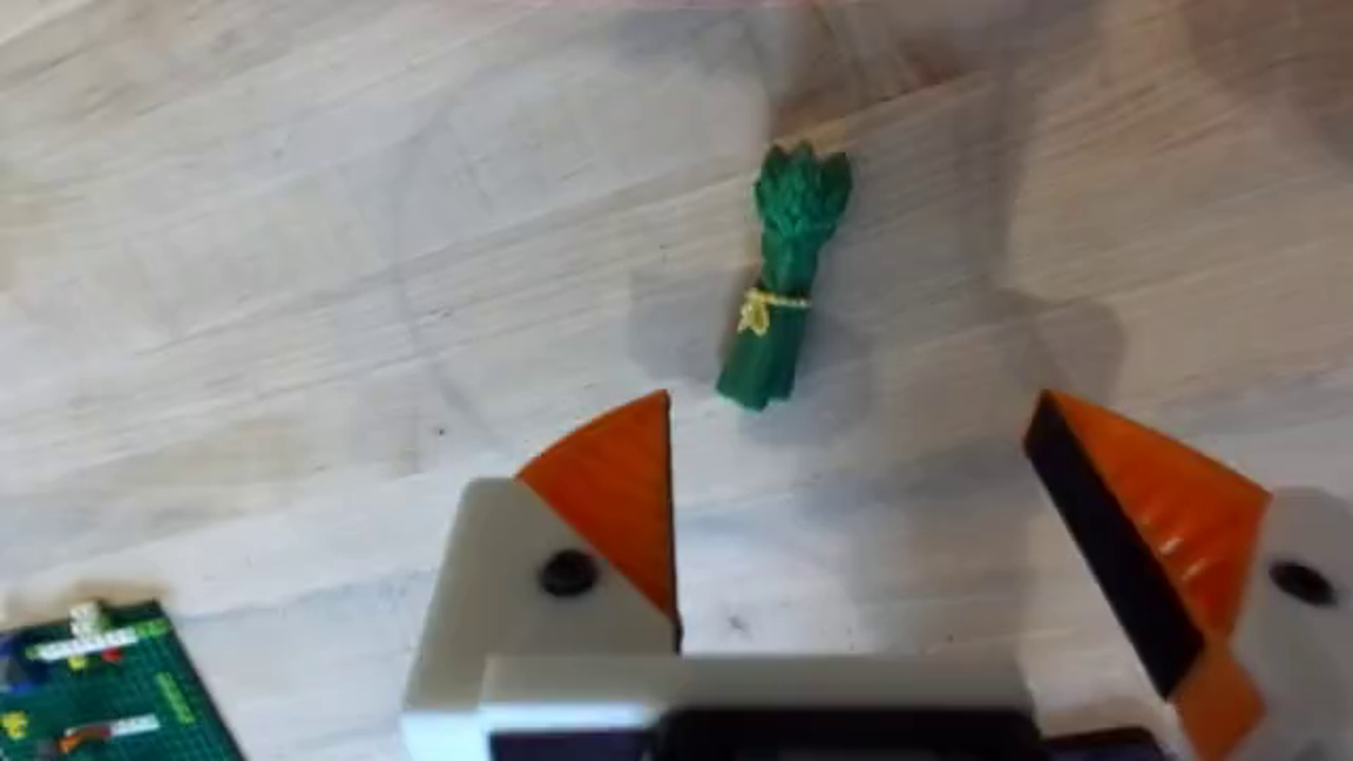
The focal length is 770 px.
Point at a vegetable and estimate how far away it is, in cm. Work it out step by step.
Pixel: (783, 275)
Opposite edges: (738, 404), (814, 148)
Size in the image = √((814 − 738)² + (404 − 148)²) = 267 px
True size ≈ 9.8 cm
Depth = focal length × true size ÷ size in the image = 770 × 9.8 ÷ 267 = 28.3 cm
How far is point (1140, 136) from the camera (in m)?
0.271
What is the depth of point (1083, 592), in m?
0.326
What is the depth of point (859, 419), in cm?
31.9
